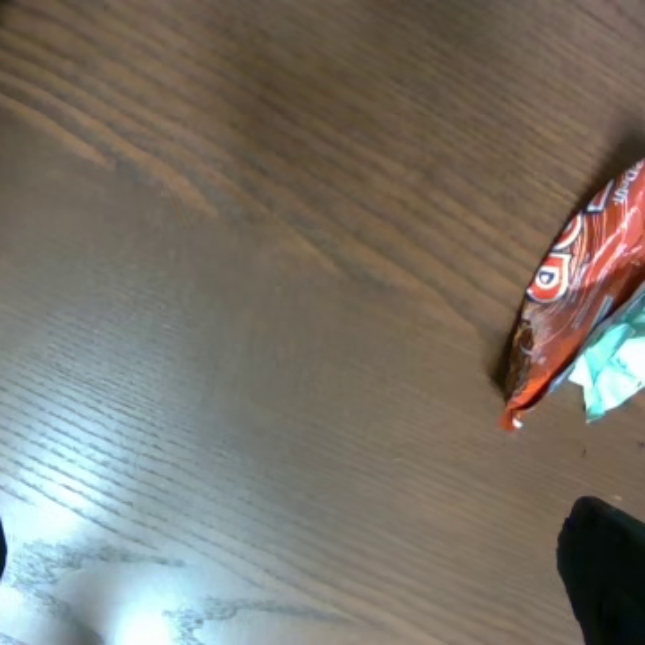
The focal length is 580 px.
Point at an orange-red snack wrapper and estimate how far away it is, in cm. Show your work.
Position in the image: (608, 253)
Endpoints: (547, 258), (608, 316)
Apparent span = √((608 - 547)² + (316 - 258)²) = 84 px
Physical span ≈ 4.5 cm
Depth = focal length · physical span / apparent span = 580 · 4.5 / 84 = 31.1 cm
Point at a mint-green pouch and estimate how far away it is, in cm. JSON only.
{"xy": [636, 346], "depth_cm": 30.1}
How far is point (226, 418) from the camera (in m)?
0.321
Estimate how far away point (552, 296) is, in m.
0.324
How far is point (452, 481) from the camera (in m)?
0.340
